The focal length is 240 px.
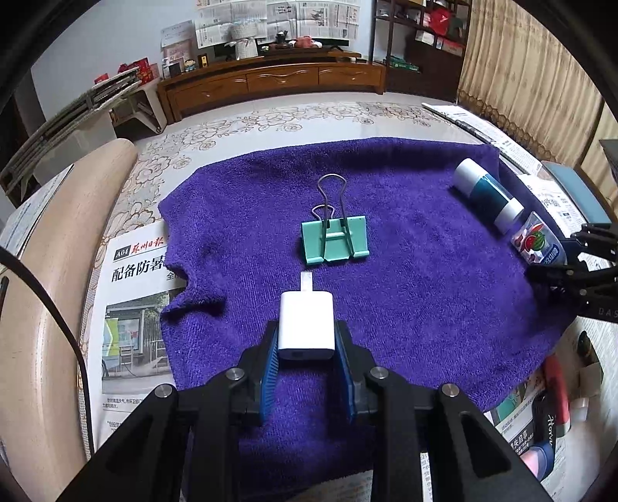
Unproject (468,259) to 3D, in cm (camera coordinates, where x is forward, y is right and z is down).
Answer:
(15.2, 12.5, -0.7)

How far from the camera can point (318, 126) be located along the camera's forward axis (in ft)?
0.920

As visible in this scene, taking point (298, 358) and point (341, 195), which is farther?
point (341, 195)

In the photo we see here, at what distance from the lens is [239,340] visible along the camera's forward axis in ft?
0.408

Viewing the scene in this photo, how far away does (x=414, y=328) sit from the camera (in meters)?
0.127

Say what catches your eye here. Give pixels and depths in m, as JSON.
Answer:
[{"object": "green clip", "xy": [333, 239], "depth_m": 0.147}, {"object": "big purple towel", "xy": [425, 270], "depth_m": 0.147}, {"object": "white charger", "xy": [306, 324], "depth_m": 0.104}]

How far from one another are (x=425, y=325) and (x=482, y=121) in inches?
23.53

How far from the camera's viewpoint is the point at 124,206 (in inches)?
8.16

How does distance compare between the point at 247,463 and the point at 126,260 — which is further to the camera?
the point at 126,260

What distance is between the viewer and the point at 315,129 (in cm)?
27.3

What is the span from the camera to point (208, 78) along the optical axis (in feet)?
3.970

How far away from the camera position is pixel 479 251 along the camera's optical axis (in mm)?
156

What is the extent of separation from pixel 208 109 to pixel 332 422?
203.0 centimetres

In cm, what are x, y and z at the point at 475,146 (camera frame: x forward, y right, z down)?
(19.9, 20.2, -14.6)

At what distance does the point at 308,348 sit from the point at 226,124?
13.54 inches

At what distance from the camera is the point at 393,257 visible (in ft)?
0.502

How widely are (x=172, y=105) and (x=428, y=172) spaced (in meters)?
1.938

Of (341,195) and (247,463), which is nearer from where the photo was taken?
(247,463)
